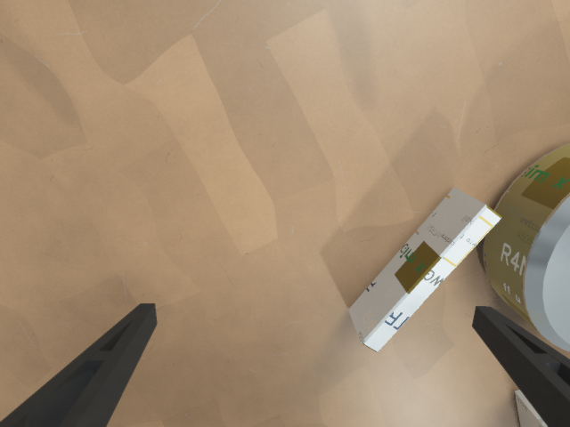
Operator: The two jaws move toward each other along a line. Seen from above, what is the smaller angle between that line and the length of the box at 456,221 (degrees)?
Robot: 56 deg
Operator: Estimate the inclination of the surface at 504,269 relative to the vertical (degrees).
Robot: 0 deg
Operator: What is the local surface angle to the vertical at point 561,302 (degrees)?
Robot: 90 deg
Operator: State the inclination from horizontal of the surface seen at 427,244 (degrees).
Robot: 90 deg
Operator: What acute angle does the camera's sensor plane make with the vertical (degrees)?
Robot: 70 deg
